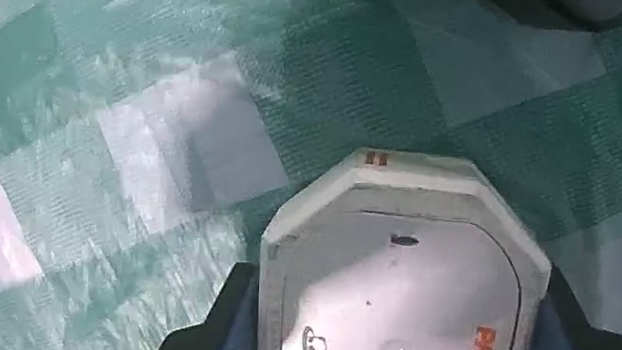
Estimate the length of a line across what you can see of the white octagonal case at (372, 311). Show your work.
Physical size ~ 5.3 cm
Endpoints: (256, 298), (535, 331)
Size in pixels = sqrt((535 - 256)**2 + (331 - 298)**2) = 281 px
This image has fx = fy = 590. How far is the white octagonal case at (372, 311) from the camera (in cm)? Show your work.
Depth = focal length * physical size / size in pixels = 590 * 5.3 / 281 = 11.1 cm
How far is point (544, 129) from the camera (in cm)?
11.7
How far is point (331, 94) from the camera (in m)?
0.117
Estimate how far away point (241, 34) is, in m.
0.115
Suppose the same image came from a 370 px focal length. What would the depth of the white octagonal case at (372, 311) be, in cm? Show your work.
Depth = focal length * physical size / size in pixels = 370 * 5.3 / 281 = 7.0 cm
